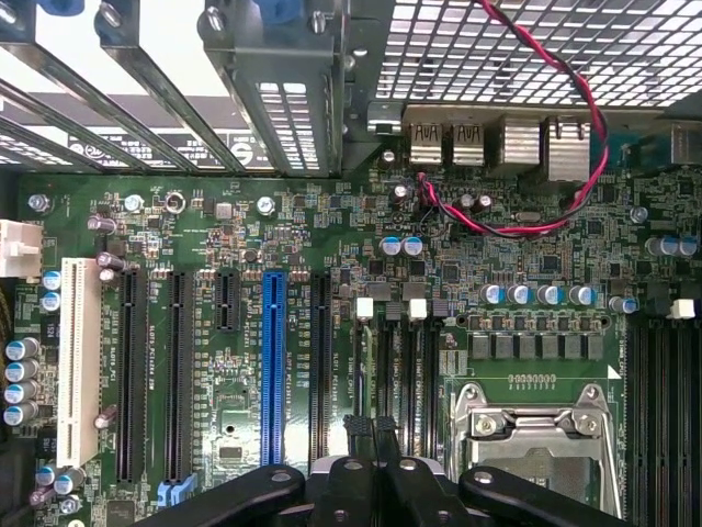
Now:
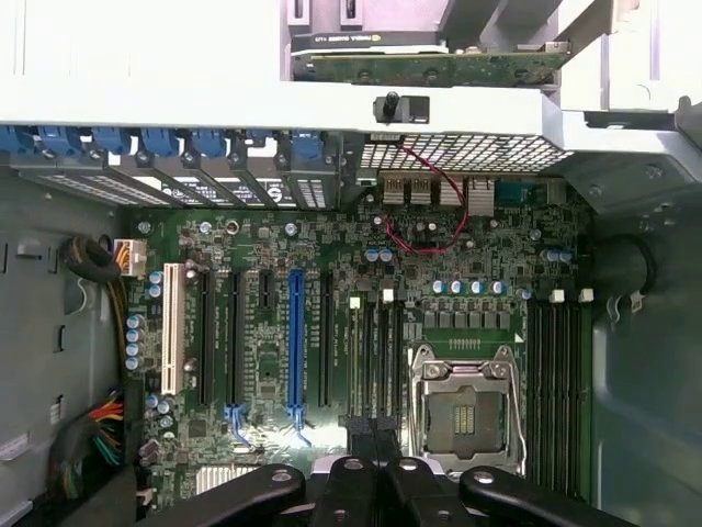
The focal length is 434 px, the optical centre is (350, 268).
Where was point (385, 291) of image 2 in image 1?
[412, 302]
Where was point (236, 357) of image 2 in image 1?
[178, 403]
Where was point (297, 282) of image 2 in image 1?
[275, 288]
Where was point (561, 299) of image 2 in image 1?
[689, 313]
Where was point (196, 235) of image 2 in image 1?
[121, 215]
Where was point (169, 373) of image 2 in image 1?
[70, 433]
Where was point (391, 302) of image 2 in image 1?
[421, 319]
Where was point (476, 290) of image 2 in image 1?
[553, 299]
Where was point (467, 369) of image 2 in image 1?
[538, 422]
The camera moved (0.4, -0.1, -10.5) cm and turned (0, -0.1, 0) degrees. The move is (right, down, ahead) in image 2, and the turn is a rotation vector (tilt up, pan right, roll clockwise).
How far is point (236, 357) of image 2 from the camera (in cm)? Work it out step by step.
Same point in image 1: (178, 403)
Lens distortion: small
Without the rotation = (178, 403) rotated by (0, 0.1, 0) degrees = (179, 403)
Parallax in x = 179 - 236 = -57 px
Pixels from centre = 179 - 350 = -171 px
Depth = (focal length · move right - pixels from centre · move ahead) / parallax = (434 · 0.4 - (-171) · (-10.5)) / (-57) = (173.6 - 1795.5) / (-57) = -1621.9 / (-57) = 28.5 cm
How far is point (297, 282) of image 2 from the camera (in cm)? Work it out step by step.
Same point in image 1: (275, 288)
Lens distortion: small
Without the rotation = (275, 288) rotated by (0, 0.1, 0) degrees = (276, 288)
Parallax in x = 276 - 297 = -21 px
Pixels from centre = 276 - 350 = -74 px
Depth = (focal length · move right - pixels from centre · move ahead) / parallax = (434 · 0.4 - (-74) · (-10.5)) / (-21) = (173.6 - 777) / (-21) = -603.4 / (-21) = 28.7 cm
